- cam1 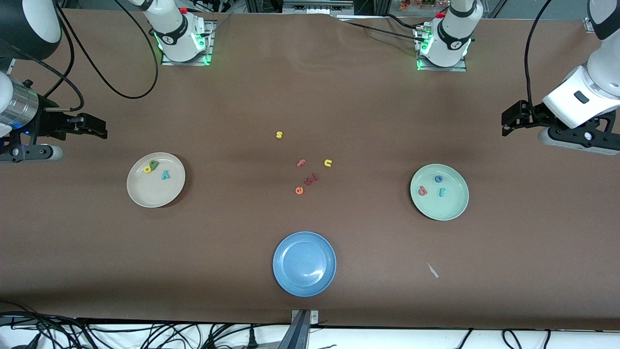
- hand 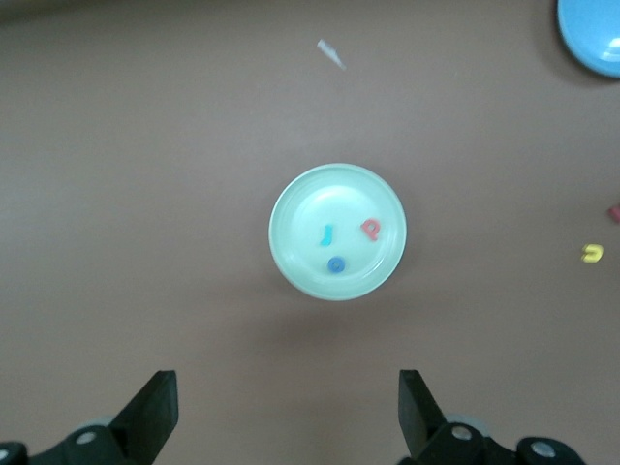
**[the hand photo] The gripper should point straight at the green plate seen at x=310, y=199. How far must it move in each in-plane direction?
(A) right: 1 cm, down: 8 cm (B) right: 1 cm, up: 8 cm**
B

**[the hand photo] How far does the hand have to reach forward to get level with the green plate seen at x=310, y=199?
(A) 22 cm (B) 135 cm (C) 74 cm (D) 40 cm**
D

